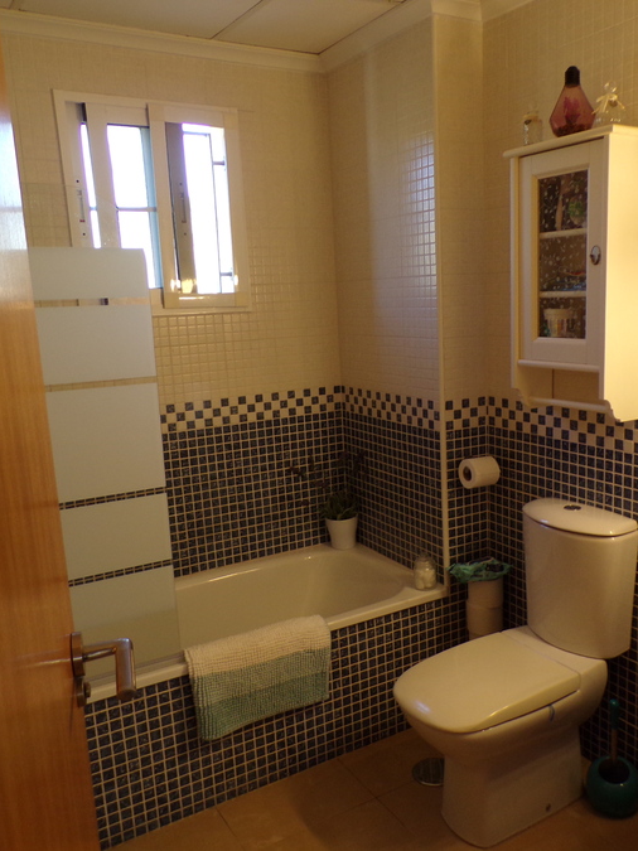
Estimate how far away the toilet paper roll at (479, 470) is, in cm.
256.5
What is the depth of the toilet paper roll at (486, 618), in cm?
243.1
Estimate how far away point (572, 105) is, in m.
1.990
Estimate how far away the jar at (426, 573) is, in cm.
265.2
